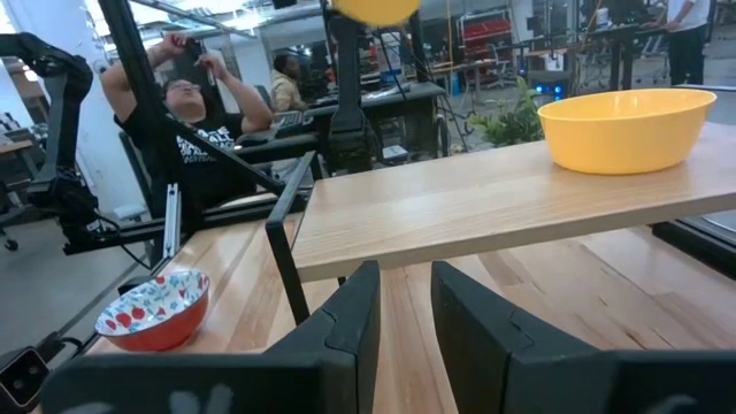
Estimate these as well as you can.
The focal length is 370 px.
Am I right that the point at [710, 208] is closer to the camera than the person at [220, 175], or not? (yes/no) -> yes
How far does the point at [536, 332] lie from the point of view of this shot in centimeters? Number only. -> 6.4
Compare the depth of the point at [48, 320] and the point at [439, 61]. Which is farther? -> point at [439, 61]
How far is the point at [596, 45] from me, looking through this camera in centimeters? Number only. -> 331.4
Depth ordering question: the point at [262, 162] in front of the point at [507, 324] relative to the camera? (yes/no) -> no
